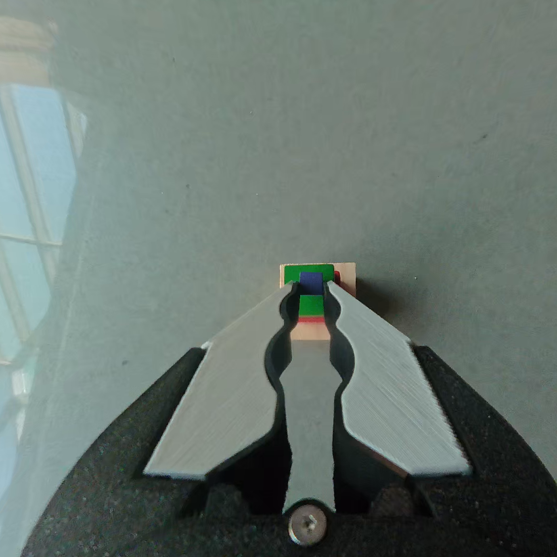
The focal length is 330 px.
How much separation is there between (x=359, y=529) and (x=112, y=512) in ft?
0.141

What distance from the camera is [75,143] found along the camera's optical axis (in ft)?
1.079

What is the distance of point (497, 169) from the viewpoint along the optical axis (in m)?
0.251

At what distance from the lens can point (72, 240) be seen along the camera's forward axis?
31.3cm

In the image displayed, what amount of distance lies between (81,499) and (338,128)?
0.954 ft

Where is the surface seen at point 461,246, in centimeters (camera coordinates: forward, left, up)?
(24.6, -14.7, 2.4)

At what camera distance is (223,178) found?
0.296 metres

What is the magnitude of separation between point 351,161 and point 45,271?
0.914 ft

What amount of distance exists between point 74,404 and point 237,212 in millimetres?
212

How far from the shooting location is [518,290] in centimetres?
23.1

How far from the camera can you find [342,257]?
26.4 centimetres

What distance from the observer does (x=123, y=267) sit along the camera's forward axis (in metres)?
0.299

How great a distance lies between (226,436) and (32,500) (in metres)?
0.322

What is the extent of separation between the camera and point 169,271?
291 mm

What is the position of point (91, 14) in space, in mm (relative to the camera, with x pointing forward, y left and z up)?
(348, 161, 230)

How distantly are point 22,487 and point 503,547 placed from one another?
1.211ft

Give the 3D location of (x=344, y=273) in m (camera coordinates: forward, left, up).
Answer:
(0.209, -0.045, 0.002)

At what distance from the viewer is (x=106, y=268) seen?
11.90 inches
